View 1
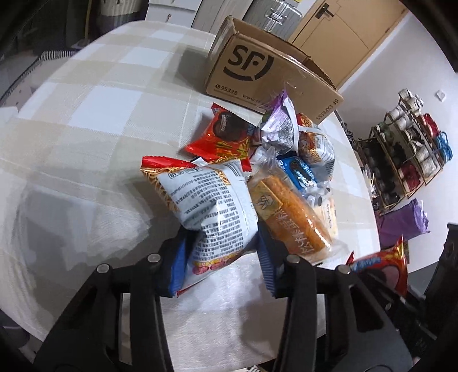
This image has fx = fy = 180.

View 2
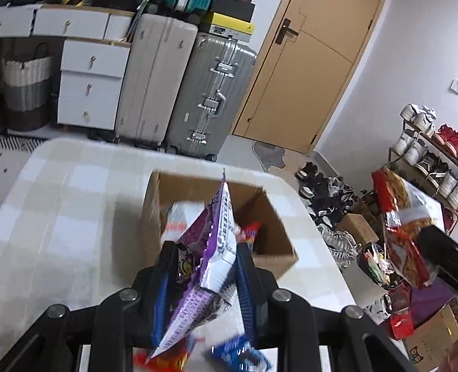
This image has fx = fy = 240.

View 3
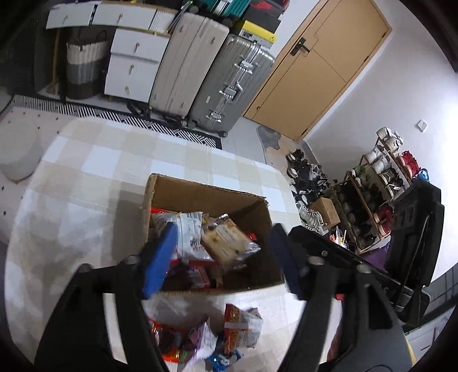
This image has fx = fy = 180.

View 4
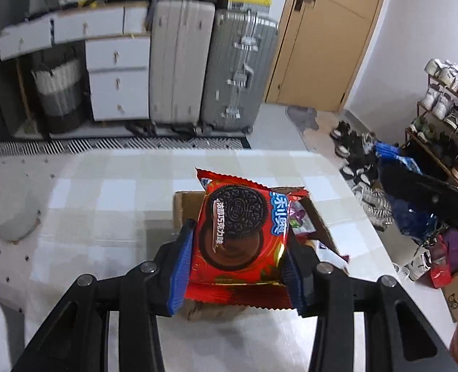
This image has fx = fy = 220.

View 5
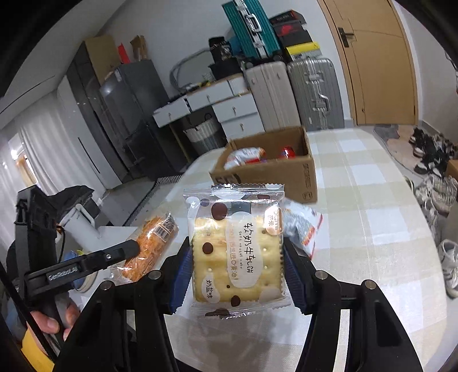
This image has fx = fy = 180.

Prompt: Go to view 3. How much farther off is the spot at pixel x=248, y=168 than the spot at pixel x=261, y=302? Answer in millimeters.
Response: 236 mm

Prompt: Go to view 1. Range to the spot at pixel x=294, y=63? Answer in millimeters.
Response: 185 mm

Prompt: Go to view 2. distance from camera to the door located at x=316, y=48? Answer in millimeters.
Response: 2015 mm

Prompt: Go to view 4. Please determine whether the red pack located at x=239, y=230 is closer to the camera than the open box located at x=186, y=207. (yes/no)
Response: yes

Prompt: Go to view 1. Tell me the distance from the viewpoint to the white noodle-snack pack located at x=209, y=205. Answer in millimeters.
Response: 94 mm

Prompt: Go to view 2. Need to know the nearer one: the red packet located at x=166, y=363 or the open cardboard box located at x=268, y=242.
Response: the red packet

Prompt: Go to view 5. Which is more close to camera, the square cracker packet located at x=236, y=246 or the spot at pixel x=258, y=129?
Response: the square cracker packet located at x=236, y=246

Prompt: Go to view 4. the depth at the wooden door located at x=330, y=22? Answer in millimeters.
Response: 1549 mm

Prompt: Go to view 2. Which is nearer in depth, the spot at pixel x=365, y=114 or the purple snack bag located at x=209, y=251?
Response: the purple snack bag located at x=209, y=251

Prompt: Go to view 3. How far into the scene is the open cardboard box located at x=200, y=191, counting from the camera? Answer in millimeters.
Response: 262 mm

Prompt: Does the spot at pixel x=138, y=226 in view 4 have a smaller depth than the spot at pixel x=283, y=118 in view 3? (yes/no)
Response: yes

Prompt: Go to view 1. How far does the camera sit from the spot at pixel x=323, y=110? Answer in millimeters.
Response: 248 mm

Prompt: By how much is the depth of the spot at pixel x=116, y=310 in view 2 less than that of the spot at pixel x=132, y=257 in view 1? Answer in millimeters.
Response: 50 mm

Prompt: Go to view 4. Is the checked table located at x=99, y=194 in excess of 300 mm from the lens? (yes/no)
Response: yes

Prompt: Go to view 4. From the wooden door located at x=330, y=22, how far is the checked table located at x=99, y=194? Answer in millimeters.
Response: 2340 mm

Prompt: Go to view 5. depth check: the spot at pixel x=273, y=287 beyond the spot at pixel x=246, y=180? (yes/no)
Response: no

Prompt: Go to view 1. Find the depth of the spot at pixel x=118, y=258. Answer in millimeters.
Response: 106 mm

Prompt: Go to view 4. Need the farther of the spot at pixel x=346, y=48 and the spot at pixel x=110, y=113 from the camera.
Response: the spot at pixel x=346, y=48

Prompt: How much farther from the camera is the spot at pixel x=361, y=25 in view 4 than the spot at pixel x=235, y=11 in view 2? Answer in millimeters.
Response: 374 mm

